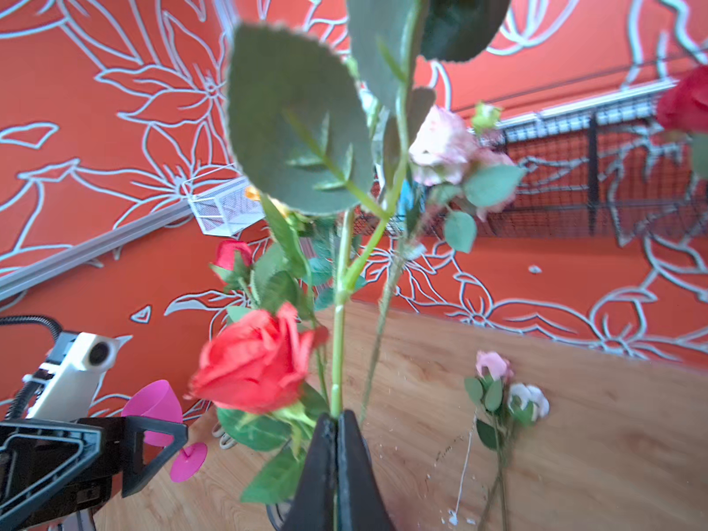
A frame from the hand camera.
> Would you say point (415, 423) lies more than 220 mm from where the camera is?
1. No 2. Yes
2
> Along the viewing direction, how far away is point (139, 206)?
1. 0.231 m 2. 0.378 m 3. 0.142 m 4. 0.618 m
4
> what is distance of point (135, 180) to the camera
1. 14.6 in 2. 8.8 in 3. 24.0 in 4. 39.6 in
3
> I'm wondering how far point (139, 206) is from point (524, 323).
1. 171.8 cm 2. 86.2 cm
2
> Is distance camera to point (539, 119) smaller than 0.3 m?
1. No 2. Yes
1
